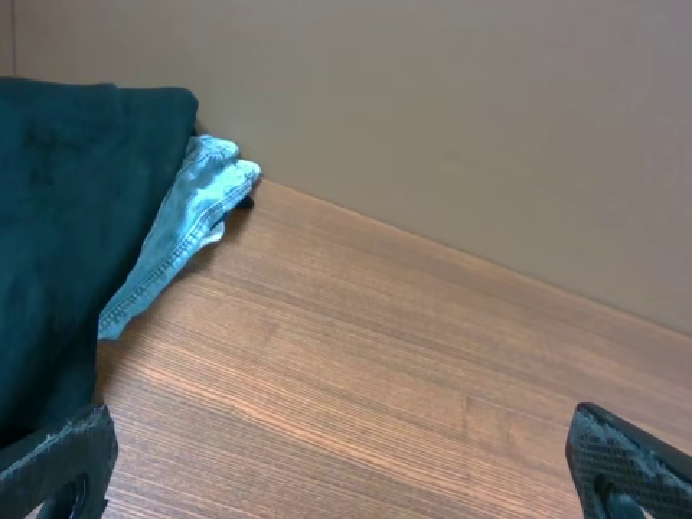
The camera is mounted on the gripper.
Question: Depth to point (436,446), please. Give it in cm.
Answer: Point (436,446) lies at roughly 32.7 centimetres from the camera.

Question: Is point (349,201) less than 130 centimetres away from where the picture was taken? True or false?
Answer: True.

Question: If I'm looking through this camera, how far away is point (580,430), in cm?
Answer: Seen from the camera, point (580,430) lies at a depth of 9.1 centimetres.

Question: In this picture, how far from the camera is point (26,85), in cm?
Answer: The range from the camera to point (26,85) is 41.8 centimetres.

Question: Which one is closer to the lens, point (610,388) or point (617,195), in this image?
Answer: When point (610,388) and point (617,195) are compared by distance to the camera, the closer is point (610,388).

Question: depth of point (134,258)
Give it in cm.
Answer: The estimated depth of point (134,258) from the camera is 32.6 centimetres.

